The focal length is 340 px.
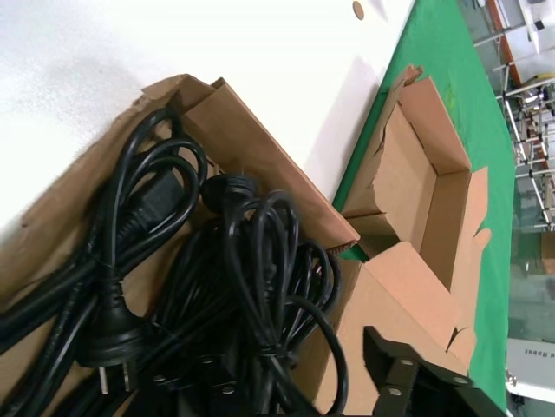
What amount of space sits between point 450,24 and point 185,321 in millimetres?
804

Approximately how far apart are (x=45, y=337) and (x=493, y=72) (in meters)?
5.039

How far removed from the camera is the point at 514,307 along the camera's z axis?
3.386 metres

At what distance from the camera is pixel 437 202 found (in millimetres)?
520

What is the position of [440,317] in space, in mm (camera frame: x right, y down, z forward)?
(174, 115, 363)

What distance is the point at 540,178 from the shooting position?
4.372m

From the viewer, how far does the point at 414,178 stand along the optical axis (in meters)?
0.497

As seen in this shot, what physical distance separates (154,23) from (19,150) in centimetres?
13.4

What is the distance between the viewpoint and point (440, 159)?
530 mm

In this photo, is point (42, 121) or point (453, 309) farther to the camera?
point (453, 309)

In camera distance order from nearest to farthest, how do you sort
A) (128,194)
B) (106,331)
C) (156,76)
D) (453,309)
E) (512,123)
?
(106,331)
(128,194)
(156,76)
(453,309)
(512,123)

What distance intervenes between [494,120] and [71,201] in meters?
0.980

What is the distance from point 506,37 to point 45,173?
550.0 cm

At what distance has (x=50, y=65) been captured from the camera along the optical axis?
19.8cm

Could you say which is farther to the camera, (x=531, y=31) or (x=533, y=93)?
(x=533, y=93)

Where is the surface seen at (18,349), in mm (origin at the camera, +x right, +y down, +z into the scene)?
(-129, 69, 166)

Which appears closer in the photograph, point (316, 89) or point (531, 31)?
point (316, 89)

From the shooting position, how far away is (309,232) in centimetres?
29.3

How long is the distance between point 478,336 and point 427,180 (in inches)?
12.10

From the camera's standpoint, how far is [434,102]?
46.3cm

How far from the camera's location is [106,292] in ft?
0.557

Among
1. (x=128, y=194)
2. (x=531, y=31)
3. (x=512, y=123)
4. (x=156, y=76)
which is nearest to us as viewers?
(x=128, y=194)

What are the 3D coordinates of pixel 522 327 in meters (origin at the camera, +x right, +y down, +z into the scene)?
(2.485, 1.190, 3.433)
